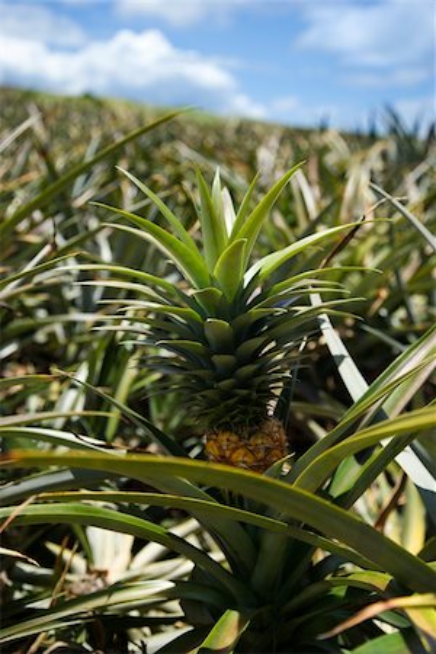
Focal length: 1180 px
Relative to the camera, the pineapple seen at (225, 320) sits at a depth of 1.11m.
